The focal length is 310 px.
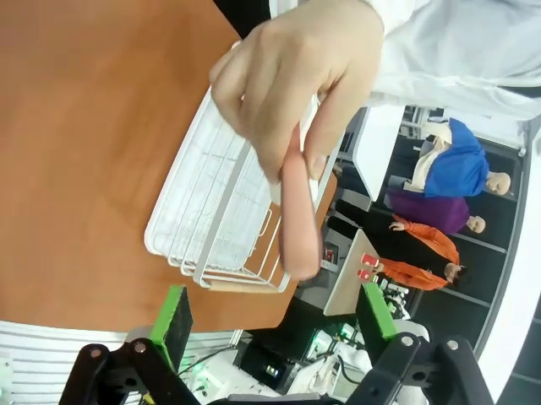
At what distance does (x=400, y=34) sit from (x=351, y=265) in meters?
1.65

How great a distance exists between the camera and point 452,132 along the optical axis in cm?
200.8

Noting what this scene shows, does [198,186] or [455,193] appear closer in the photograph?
[198,186]

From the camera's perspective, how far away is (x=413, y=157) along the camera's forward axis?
2.38 m

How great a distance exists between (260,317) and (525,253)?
4.64 meters

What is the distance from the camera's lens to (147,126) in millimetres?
427

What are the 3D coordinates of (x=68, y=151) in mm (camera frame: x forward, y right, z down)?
(334, -260, -73)

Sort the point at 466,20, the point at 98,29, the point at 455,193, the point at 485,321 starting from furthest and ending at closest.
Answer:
the point at 485,321, the point at 455,193, the point at 466,20, the point at 98,29

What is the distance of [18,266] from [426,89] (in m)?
0.78

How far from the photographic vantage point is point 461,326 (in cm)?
381.3

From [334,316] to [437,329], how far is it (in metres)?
2.98

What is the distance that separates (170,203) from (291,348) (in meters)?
1.68

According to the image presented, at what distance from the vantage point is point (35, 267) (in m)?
0.33

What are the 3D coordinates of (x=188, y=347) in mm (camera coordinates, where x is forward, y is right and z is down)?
(815, -238, 410)

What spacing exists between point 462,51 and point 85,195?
0.69 meters

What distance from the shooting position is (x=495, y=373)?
3.08m

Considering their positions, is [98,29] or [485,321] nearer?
[98,29]

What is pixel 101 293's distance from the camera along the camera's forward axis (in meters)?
0.43

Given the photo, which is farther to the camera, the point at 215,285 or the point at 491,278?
the point at 491,278

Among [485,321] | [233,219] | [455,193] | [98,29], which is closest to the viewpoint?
[98,29]

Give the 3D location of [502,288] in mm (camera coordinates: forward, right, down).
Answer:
(3623, 3572, 1240)

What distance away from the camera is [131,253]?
46.6cm

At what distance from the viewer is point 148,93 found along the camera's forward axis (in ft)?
1.35
